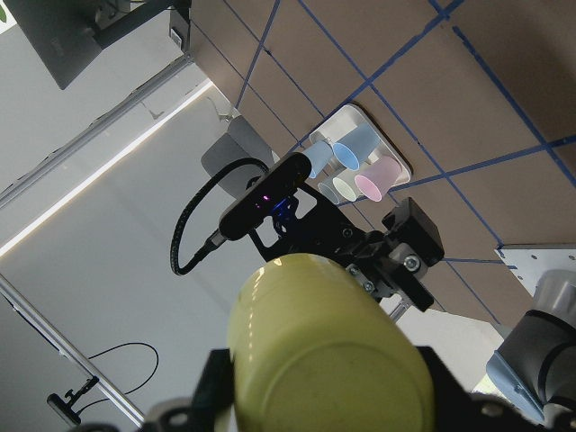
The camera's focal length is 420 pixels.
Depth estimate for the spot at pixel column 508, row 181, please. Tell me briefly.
From the lens, the spot at pixel column 508, row 181 is about 0.711 metres away.
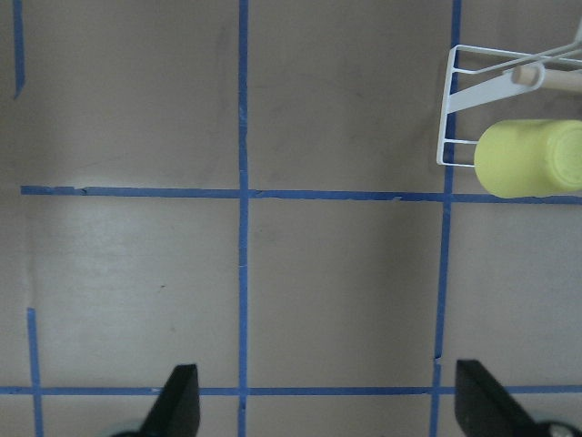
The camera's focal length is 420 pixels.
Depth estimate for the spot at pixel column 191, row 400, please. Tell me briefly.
From the lens, the spot at pixel column 191, row 400 is about 0.136 metres away.
